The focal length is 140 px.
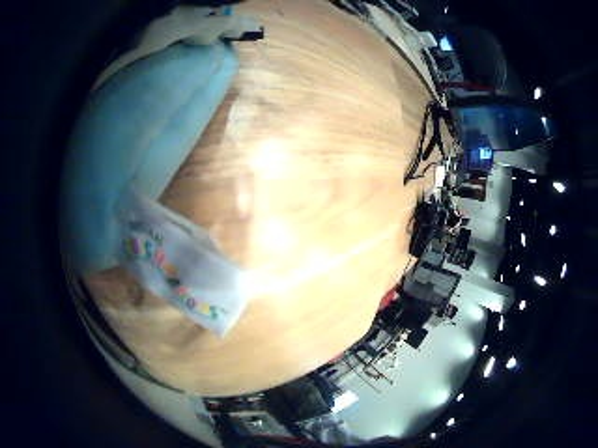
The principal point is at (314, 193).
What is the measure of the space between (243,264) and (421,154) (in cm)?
41.1

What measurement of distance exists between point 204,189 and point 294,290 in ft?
0.355

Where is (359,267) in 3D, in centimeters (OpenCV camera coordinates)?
(6.0, 8.2, 16.3)

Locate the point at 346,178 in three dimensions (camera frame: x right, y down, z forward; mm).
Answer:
(31, -22, 123)

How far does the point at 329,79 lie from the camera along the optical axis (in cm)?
9.5

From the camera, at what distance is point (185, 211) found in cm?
6.3

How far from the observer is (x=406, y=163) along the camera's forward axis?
279 millimetres

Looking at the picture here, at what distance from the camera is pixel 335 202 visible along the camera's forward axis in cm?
12.0

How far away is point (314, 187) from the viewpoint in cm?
10.7

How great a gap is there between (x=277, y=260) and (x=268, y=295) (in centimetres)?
3.5

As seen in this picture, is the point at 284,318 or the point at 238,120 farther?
the point at 284,318

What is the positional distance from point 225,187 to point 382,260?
0.731ft

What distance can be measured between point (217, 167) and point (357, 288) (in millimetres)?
211

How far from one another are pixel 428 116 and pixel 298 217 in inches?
23.60

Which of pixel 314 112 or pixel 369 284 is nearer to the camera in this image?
pixel 314 112

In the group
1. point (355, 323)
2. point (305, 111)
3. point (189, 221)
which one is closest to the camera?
point (189, 221)

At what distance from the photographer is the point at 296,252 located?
108mm

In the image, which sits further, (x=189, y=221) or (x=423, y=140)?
(x=423, y=140)

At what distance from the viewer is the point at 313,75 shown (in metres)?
0.087

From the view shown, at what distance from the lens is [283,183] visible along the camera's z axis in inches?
3.66

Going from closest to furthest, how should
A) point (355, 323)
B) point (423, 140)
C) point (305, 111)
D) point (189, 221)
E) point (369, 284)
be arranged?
point (189, 221)
point (305, 111)
point (369, 284)
point (355, 323)
point (423, 140)

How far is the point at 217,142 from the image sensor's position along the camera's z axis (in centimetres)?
6.7

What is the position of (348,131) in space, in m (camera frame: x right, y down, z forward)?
(0.032, -0.064, 0.115)
